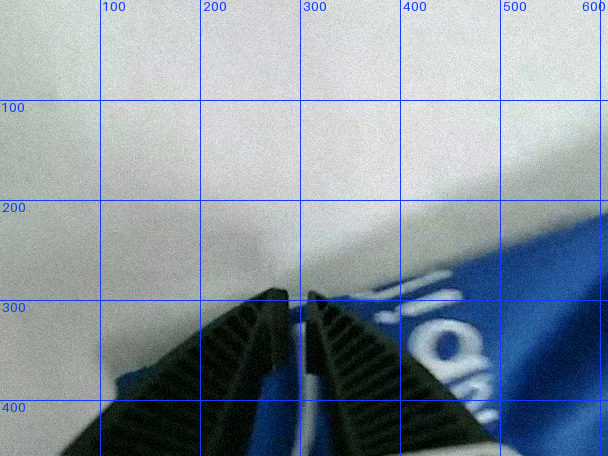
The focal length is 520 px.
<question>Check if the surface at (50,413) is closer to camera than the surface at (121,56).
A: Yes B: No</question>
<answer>B</answer>
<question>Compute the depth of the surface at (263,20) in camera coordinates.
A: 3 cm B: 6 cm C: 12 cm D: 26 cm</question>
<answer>C</answer>
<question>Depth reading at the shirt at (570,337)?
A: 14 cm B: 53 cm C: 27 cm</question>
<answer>A</answer>
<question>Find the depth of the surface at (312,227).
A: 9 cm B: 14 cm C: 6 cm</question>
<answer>B</answer>
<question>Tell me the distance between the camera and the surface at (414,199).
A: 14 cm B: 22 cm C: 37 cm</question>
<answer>A</answer>
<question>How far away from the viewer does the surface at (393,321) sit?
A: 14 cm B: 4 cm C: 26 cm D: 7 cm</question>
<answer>A</answer>
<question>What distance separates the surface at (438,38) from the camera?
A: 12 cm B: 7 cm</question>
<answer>A</answer>
